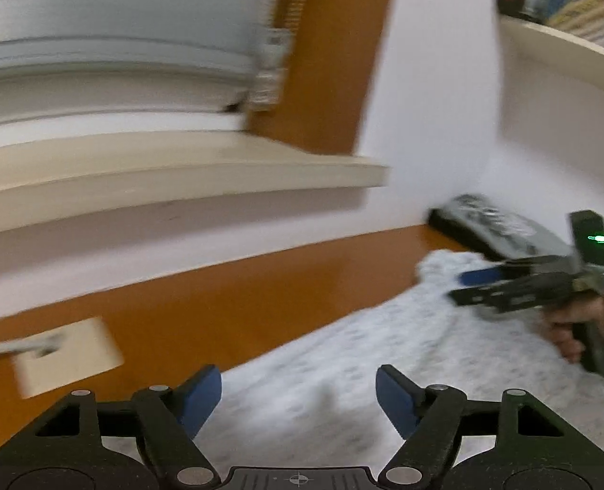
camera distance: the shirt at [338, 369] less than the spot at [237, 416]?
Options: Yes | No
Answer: No
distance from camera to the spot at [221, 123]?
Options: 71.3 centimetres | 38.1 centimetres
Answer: 38.1 centimetres
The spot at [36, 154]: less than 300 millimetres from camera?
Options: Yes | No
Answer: Yes
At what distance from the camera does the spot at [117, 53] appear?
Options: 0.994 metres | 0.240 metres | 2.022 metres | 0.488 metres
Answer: 0.240 metres
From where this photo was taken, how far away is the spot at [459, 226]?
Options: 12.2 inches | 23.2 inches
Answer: 23.2 inches
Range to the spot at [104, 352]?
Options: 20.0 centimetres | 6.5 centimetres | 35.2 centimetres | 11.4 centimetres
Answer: 20.0 centimetres
